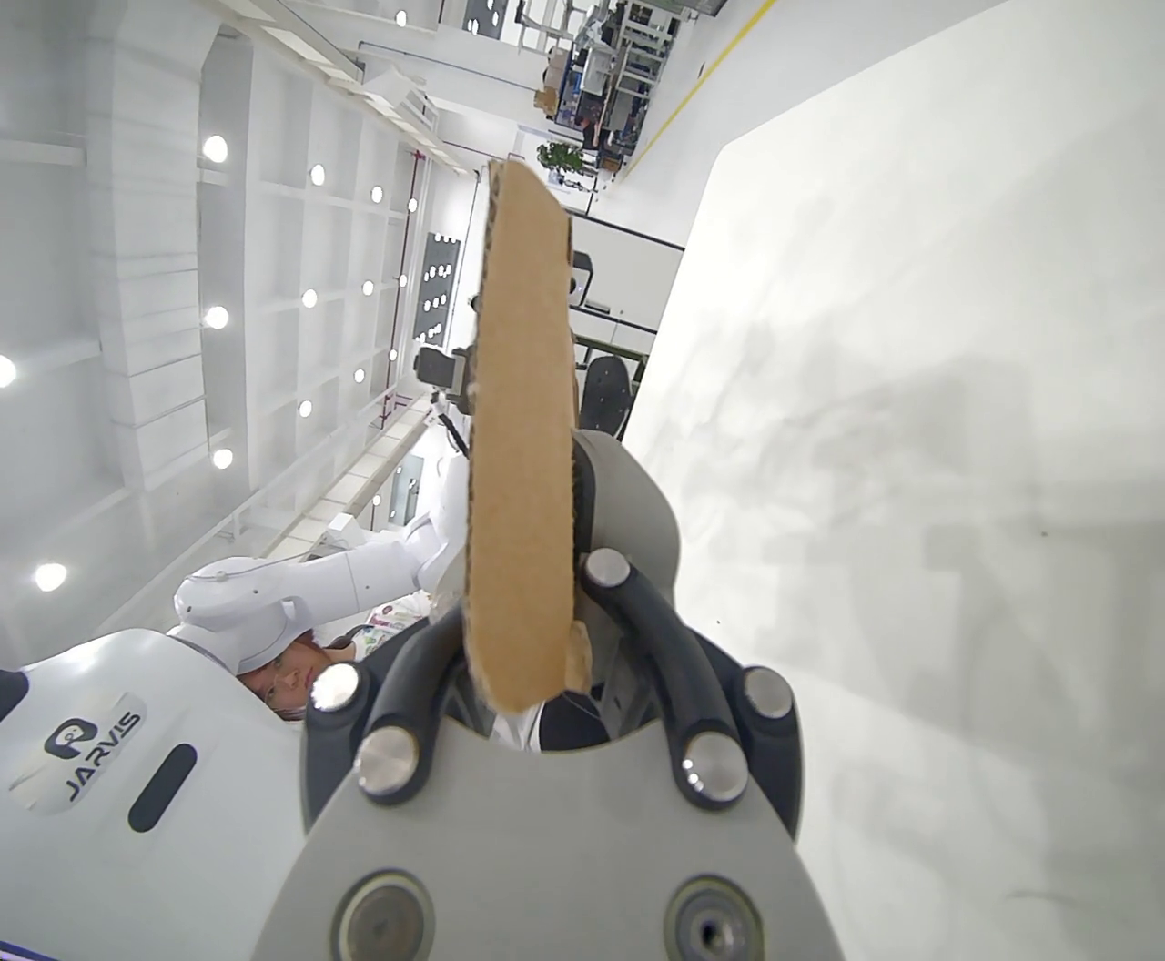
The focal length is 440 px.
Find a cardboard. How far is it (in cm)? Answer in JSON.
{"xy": [528, 649], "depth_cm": 7.3}
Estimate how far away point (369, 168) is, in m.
5.476
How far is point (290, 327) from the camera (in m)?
4.970
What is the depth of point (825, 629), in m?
0.220
